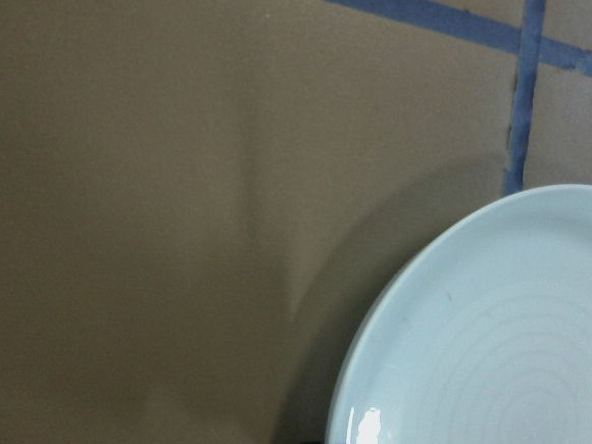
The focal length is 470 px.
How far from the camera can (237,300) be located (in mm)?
145

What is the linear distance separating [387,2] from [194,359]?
5.06 inches

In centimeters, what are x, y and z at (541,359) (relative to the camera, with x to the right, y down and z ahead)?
(9.5, 5.3, 18.4)

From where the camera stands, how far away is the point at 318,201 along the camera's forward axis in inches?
5.98

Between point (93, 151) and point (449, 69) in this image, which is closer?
point (93, 151)

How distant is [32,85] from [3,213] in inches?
1.34

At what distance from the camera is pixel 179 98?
0.135 m

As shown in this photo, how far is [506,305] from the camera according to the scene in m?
0.176

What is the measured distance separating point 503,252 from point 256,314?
92 mm

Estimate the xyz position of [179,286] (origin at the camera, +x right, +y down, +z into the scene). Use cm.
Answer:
(-3.4, 1.9, 13.9)

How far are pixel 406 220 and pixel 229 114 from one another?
0.070m

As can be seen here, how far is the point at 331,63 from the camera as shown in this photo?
0.150m

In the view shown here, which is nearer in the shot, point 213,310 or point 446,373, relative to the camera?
point 213,310

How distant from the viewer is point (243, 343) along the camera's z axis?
0.482 feet

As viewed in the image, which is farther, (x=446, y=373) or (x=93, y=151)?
(x=446, y=373)

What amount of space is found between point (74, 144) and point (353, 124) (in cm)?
8.3

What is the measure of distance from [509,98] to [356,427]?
0.129 metres

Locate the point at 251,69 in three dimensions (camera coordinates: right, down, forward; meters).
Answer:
(-0.013, -0.045, 0.141)

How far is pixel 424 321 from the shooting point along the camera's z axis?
164 mm

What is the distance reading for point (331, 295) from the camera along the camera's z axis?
0.156 metres

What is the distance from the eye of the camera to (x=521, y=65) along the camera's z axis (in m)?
0.175
